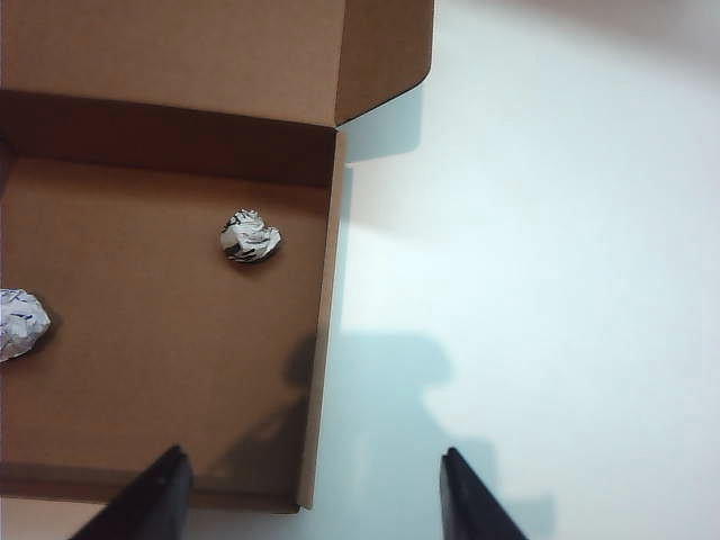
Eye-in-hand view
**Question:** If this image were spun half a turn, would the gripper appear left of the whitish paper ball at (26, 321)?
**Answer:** yes

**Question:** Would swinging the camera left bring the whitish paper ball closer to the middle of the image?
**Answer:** yes

